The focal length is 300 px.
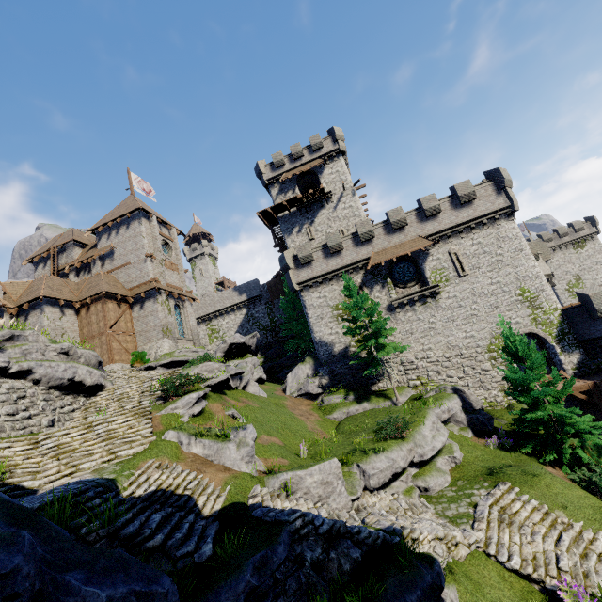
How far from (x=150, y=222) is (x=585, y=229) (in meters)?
68.0

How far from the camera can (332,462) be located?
40.5ft

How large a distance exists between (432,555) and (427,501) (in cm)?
535

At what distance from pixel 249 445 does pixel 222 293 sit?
1397 inches

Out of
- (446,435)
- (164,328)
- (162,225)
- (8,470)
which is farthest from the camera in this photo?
(162,225)

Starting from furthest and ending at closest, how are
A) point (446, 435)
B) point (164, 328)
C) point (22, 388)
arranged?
point (164, 328), point (446, 435), point (22, 388)

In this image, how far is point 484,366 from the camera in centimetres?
2386

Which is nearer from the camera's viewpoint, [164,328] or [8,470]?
[8,470]

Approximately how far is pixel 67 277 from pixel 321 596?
37.6m

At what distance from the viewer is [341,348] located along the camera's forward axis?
27219mm

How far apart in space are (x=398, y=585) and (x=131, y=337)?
92.5 feet

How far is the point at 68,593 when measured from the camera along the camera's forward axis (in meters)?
4.60

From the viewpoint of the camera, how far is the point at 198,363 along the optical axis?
1970 cm

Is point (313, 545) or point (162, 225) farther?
point (162, 225)

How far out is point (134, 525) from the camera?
22.0 ft

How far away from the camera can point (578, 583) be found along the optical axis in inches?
368

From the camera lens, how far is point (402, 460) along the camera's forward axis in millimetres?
14375

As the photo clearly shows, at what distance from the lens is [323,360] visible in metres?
27.5

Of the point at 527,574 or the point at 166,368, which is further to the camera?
the point at 166,368

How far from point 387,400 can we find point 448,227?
15757 millimetres

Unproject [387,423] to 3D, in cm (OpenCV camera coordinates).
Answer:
(477, 681, 1669)

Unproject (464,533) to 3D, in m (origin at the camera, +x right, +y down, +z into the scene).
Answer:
(5.84, 8.33, 10.77)

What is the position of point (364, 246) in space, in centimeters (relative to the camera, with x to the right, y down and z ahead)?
(589, -501, 2791)
